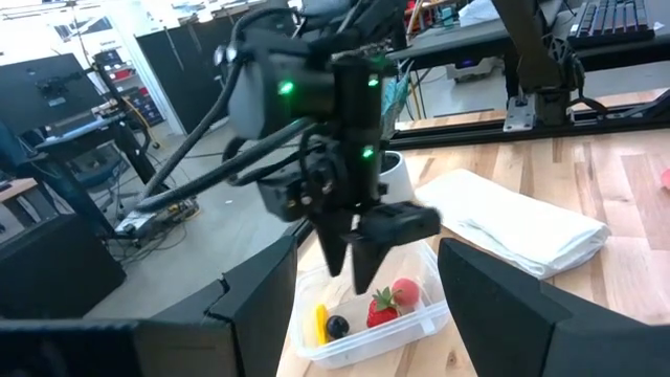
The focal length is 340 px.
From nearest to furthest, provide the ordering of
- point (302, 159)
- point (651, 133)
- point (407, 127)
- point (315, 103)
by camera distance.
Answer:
1. point (315, 103)
2. point (302, 159)
3. point (651, 133)
4. point (407, 127)

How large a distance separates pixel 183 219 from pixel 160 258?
0.551m

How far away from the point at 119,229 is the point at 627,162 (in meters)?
3.260

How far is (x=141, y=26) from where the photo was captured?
464.4 centimetres

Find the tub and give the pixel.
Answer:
[366, 320]

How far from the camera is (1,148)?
94.56 inches

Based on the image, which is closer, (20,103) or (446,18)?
(446,18)

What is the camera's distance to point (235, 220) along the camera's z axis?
2.702 meters

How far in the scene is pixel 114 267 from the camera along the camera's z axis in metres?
2.337

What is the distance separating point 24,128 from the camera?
247.0cm

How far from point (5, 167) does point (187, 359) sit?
11.229ft

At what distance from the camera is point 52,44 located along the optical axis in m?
3.977

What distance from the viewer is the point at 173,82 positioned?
4.934m

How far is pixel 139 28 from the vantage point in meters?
4.631

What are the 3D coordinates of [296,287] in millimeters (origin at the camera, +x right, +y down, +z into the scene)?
(-58, 136, 481)

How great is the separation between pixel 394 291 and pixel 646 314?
229 mm

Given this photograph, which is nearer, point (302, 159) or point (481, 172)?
point (302, 159)

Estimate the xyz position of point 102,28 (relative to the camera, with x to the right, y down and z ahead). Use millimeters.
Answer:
(-3104, -2142, 4412)
